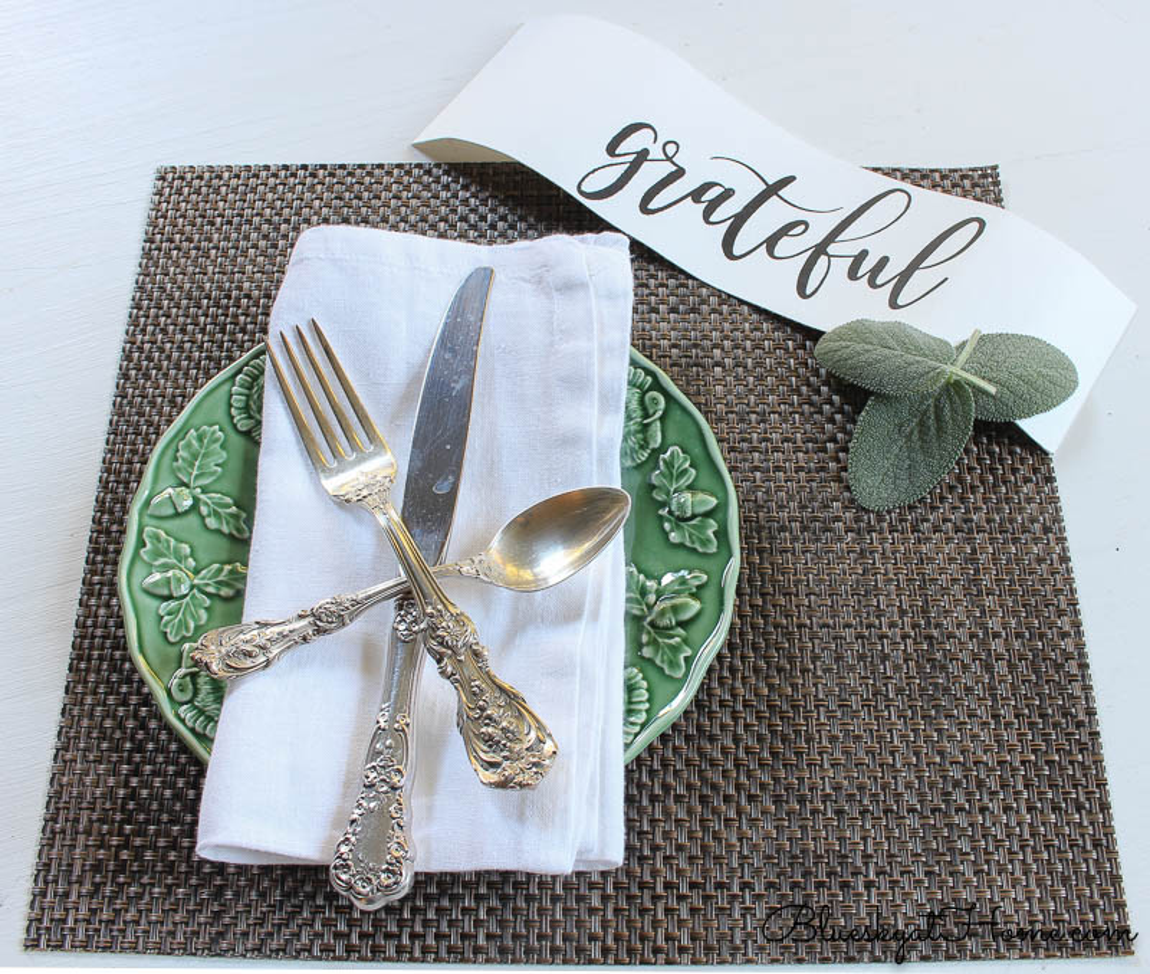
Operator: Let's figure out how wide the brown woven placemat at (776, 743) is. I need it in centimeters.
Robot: 36.5 cm.
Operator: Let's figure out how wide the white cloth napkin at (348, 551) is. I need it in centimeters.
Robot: 12.9 cm.
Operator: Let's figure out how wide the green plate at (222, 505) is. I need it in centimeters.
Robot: 21.6 cm.
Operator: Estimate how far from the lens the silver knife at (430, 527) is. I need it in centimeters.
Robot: 52.3 cm.
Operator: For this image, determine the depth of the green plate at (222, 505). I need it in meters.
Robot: 0.552 m.
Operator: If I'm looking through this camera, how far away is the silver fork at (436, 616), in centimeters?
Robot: 49.9 cm.
